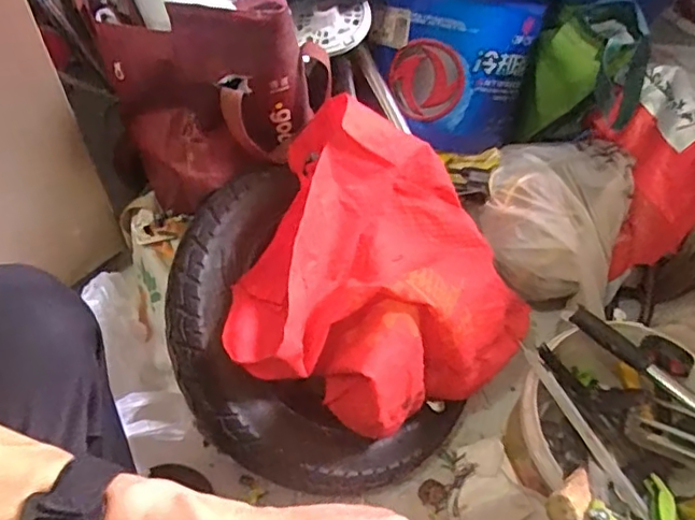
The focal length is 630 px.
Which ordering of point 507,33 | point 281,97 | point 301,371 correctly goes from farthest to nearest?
point 507,33, point 281,97, point 301,371

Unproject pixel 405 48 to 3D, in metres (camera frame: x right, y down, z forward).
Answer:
(0.077, -0.283, 0.838)

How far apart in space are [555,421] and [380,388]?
0.285 meters

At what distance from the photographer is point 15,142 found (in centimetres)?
66.1

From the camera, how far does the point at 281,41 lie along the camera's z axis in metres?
0.615

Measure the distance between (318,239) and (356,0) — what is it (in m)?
0.348

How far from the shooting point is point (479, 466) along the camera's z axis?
751 mm

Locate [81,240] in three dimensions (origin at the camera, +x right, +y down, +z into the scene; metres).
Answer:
(-0.340, -0.025, 0.800)

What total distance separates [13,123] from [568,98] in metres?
0.684

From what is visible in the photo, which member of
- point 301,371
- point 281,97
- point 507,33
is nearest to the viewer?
point 301,371

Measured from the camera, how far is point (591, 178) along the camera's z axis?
2.818ft

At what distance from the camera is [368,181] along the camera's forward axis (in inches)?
26.39

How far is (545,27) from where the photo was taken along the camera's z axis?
35.51 inches

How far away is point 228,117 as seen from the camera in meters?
0.669

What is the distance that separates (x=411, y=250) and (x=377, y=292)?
0.095 m

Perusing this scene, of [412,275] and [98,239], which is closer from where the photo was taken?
[412,275]

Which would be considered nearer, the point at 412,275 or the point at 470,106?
the point at 412,275

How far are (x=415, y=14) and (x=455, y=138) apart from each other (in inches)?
6.88

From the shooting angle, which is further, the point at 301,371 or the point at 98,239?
the point at 98,239

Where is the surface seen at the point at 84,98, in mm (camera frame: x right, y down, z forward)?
(-352, -217, 838)

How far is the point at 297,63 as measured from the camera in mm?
655

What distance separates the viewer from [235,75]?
0.649 m

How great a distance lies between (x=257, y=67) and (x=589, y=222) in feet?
1.584
